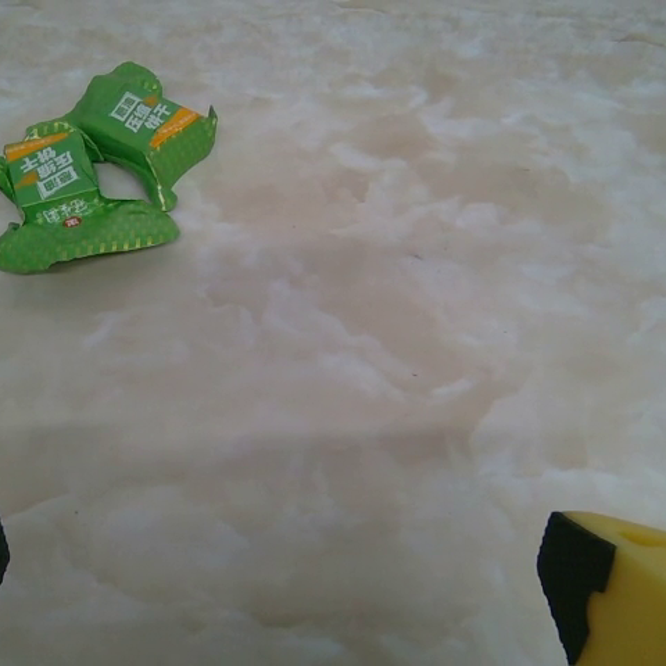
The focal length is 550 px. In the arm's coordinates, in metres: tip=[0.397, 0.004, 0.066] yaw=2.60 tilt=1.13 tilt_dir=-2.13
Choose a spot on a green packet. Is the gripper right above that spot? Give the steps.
Green packet: at (142, 132)
Spot straight below the gripper: (266, 609)
Offset right in the picture ≈ -0.053 m
Offset up in the picture ≈ 0.175 m
Picture right, in the arm's axes = (cos(yaw), sin(yaw)) = (cos(2.60), sin(2.60)) = (-0.857, 0.516)
Picture up, in the arm's axes = (-sin(yaw), cos(yaw)) = (-0.516, -0.857)
Move = offset right × picture right + offset up × picture up = -0.053 × (-0.857, 0.516) + 0.175 × (-0.516, -0.857) = (-0.045, -0.177) m
Goal = tip + move = (0.397, 0.004) + (-0.045, -0.177) = (0.352, -0.173) m
Length of the move = √((-0.045)² + (-0.177)²) = 0.183 m
Lined up (within 0.02 m)? 0.183 ≥ 0.02, so no
